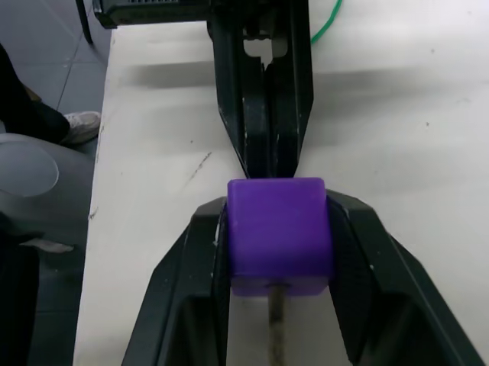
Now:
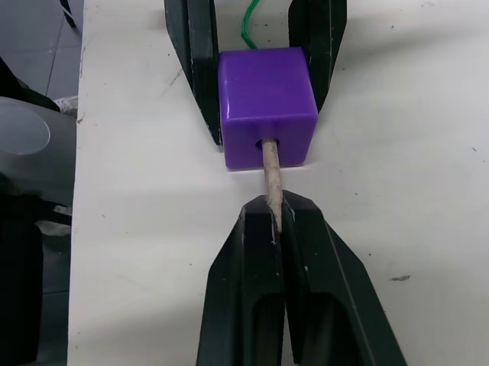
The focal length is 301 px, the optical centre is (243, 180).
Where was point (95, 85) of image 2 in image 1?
[111, 174]
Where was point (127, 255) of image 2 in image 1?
out of view
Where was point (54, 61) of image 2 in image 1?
[68, 75]
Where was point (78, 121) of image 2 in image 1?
[90, 217]
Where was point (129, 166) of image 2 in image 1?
[142, 279]
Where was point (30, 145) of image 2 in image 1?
[37, 186]
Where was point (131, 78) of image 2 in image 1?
[150, 167]
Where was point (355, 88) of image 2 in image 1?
[391, 197]
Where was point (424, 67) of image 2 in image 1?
[465, 176]
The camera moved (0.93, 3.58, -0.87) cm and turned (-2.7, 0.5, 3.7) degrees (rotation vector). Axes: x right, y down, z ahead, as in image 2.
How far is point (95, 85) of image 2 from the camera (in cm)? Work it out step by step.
In image 1: (111, 174)
Lens distortion: small
With the camera's turn undone = (111, 174) rotated by (2.7, -0.5, -3.7) degrees = (107, 168)
Disparity in y = 168 − 85 = 83 px
Pixels from centre = 168 − 180 = -12 px
Depth = (focal length × move down − pixels from centre × move ahead) / disparity = (301 × 3.58 − (-12) × (-0.87)) / 83 = (1077.58 − 10.44) / 83 = 1067.14 / 83 = 12.9 cm
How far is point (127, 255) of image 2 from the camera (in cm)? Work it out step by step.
In image 1: out of view, so can't triangulate
Depth ≈ 9.6 cm
